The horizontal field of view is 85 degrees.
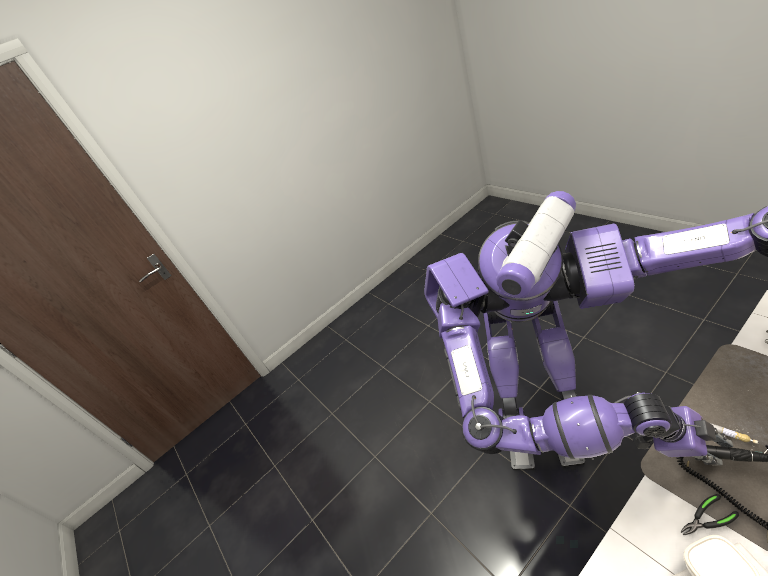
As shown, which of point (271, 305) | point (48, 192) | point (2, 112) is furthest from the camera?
point (271, 305)

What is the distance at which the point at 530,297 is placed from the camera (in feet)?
3.597

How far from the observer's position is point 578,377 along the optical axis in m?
2.094

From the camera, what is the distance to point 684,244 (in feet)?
3.215

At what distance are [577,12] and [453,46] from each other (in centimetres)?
86.3

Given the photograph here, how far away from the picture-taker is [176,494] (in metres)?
2.310

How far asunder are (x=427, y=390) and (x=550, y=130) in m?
1.941

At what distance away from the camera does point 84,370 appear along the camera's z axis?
2123mm

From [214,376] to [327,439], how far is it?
0.852 metres

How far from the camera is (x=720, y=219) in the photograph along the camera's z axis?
2393mm

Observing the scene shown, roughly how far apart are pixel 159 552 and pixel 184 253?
1507 mm

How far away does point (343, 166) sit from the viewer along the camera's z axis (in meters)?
2.676

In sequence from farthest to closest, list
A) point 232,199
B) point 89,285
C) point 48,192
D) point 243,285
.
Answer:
point 243,285 > point 232,199 > point 89,285 > point 48,192

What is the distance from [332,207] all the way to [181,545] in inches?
79.69

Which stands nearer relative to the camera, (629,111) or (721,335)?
(721,335)

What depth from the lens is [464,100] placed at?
10.310ft

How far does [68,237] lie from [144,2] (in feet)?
3.542

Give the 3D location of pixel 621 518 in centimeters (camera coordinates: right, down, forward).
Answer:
(54.0, 52.4, 95.4)

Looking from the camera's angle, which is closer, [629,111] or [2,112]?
[2,112]

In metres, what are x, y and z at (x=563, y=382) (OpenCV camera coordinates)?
(0.635, 0.334, 1.483)

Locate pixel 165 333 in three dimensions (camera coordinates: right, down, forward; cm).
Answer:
(-120.8, 25.2, 231.7)

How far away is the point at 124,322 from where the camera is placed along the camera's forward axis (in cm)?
216.7

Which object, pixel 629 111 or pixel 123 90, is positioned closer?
pixel 123 90
